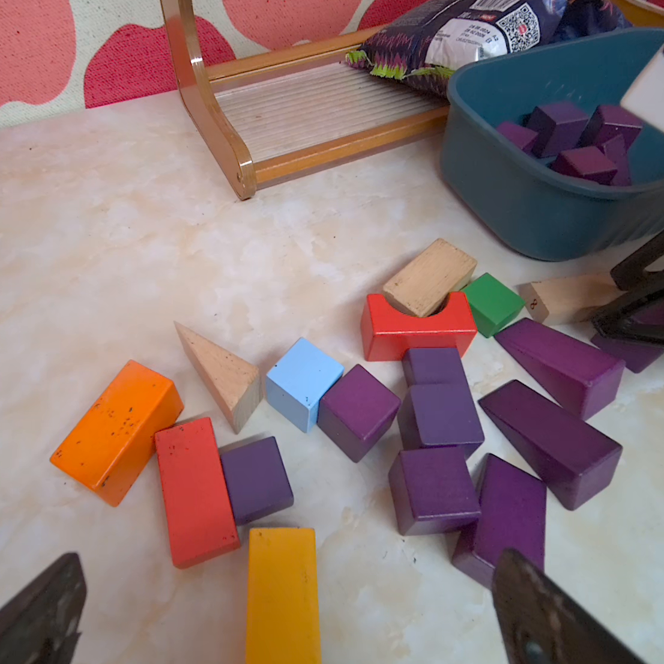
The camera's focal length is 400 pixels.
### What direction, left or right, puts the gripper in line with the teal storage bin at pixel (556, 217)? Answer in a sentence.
In this image, the teal storage bin sits on the gripper's right.

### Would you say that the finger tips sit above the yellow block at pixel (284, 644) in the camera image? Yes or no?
Yes.

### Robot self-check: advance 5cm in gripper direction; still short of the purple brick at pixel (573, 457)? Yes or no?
yes

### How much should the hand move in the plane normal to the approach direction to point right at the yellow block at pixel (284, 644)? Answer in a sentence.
Aligning the claw with the yellow block at pixel (284, 644) in the gripper's frame takes 0.1cm right and 8.0cm down.

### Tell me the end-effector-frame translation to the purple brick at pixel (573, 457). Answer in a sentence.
In the end effector's own frame, reaching the purple brick at pixel (573, 457) takes a move of 13.8cm right, 4.6cm down and 8.6cm forward.

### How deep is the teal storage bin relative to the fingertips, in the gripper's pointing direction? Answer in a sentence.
Ignoring sideways offset, the teal storage bin is ahead of the fingertips along the gripper's axis by 19.5cm.

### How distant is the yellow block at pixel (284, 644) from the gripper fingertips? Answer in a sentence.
The separation between the fingertips and the yellow block at pixel (284, 644) measures 8.5cm.

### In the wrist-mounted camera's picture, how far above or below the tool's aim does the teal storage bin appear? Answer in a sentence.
From the hand camera's perspective, the teal storage bin is offset from the gripper centerline by 3.8cm up.

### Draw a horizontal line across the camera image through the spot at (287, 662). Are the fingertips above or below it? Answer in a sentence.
In the camera image, the fingertips are above the spot at (287, 662).

